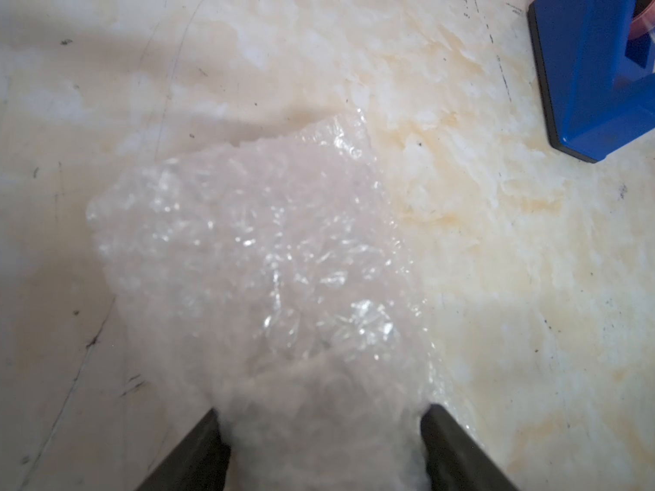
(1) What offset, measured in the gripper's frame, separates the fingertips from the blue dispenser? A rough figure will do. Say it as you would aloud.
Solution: right: two hundred eleven millimetres, up: eighty-eight millimetres, forward: one hundred eighty millimetres
